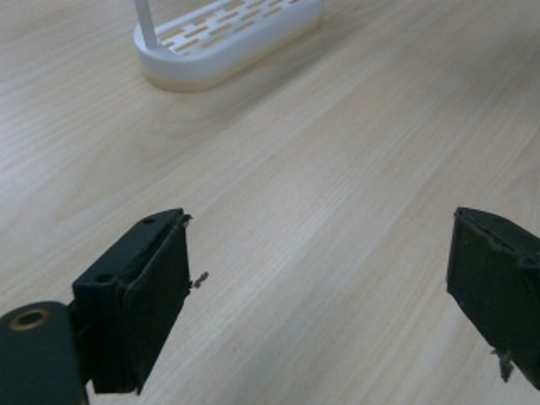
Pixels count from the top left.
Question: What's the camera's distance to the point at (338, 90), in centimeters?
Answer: ~25.8 centimeters

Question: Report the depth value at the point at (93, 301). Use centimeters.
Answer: ~6.5 centimeters

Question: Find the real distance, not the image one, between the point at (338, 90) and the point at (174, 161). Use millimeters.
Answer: ~125 millimeters

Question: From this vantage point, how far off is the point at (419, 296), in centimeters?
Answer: ~16.8 centimeters

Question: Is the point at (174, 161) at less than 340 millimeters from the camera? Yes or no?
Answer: yes

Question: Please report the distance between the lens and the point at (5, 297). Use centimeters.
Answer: ~16.6 centimeters

